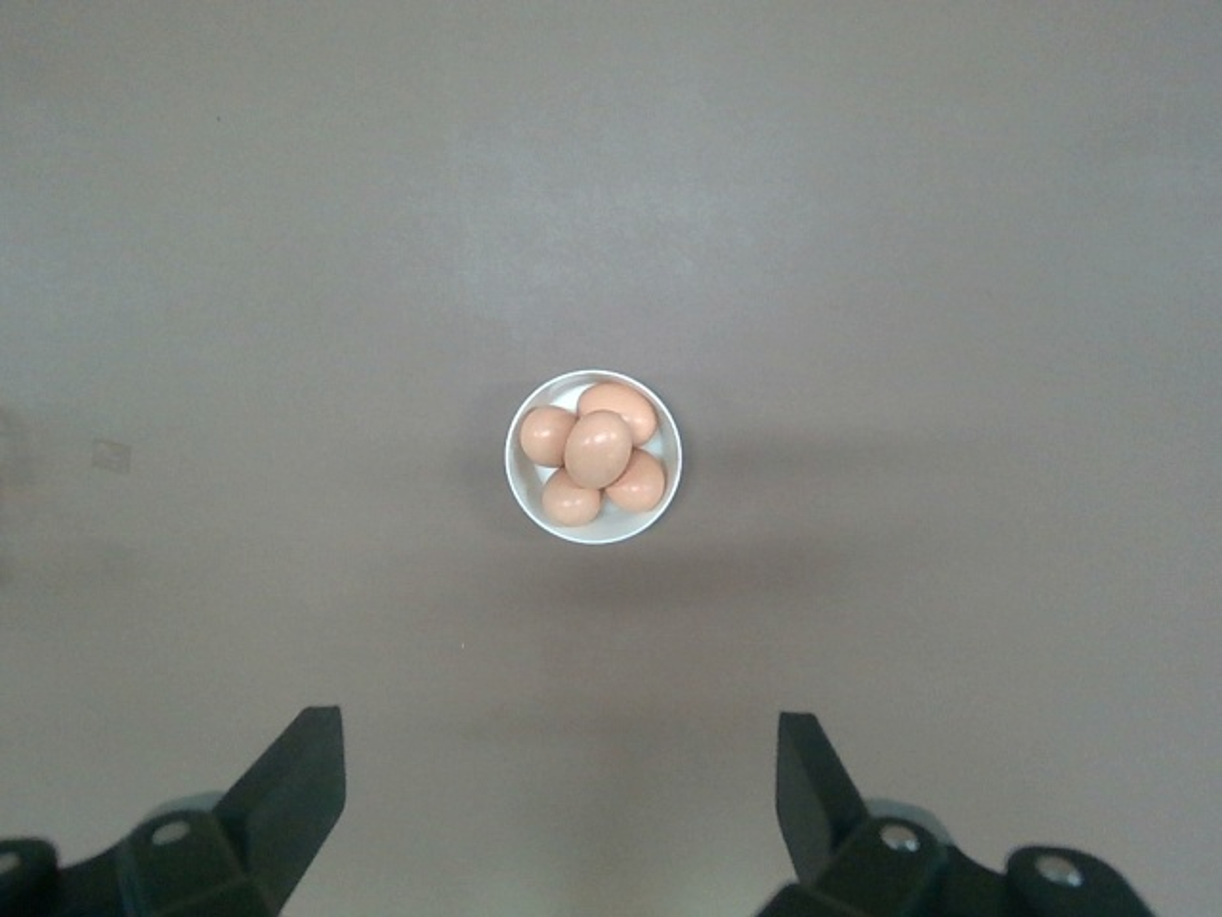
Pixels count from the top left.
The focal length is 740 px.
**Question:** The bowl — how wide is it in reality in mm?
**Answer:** 120

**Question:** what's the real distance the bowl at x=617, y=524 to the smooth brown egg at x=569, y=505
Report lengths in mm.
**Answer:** 38

